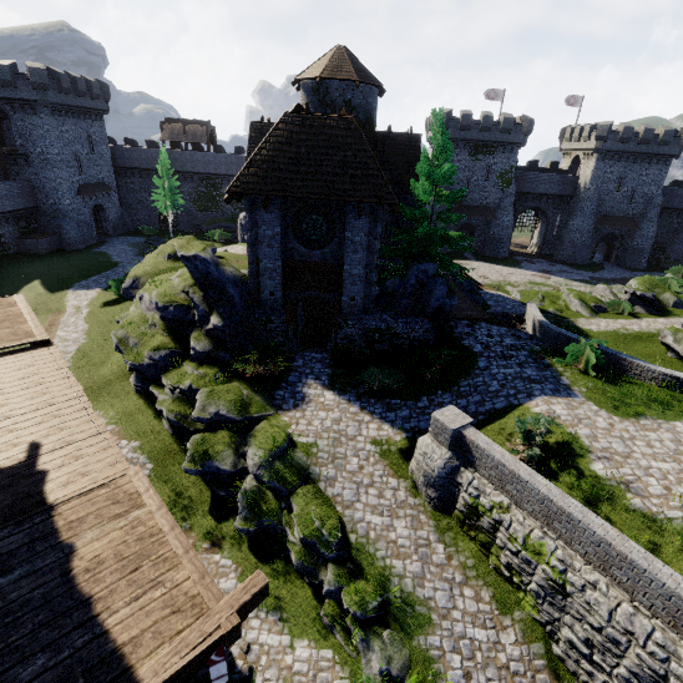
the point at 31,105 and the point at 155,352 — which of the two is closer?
the point at 155,352

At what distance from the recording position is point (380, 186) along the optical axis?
16610 mm

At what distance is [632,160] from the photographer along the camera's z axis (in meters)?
48.4

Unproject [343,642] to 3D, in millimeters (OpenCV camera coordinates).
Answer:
(87, 8081, 10929)

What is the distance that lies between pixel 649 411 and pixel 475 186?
4410 cm

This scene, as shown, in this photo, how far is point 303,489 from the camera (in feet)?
44.5

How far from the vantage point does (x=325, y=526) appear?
40.5 ft

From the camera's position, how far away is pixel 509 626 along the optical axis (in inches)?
426

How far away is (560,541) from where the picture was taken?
33.7ft

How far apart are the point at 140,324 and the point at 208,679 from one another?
14.9 meters

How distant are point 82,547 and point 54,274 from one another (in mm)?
37877

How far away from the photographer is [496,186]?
50768mm

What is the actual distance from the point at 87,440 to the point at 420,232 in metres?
15.5

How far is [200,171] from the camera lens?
5470cm

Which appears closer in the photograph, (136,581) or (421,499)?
(136,581)

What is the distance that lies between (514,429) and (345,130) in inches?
548

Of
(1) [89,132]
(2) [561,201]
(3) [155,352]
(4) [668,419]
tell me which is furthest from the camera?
(2) [561,201]

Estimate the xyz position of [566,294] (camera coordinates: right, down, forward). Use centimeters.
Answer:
(1776, -370, 3030)

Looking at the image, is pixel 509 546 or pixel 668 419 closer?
pixel 509 546

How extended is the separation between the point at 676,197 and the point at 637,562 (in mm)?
62545

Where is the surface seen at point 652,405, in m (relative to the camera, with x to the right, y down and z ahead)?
(11.56, 2.37, 14.20)

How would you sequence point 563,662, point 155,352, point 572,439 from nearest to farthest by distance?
point 563,662, point 572,439, point 155,352

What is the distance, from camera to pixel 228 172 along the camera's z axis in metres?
54.5
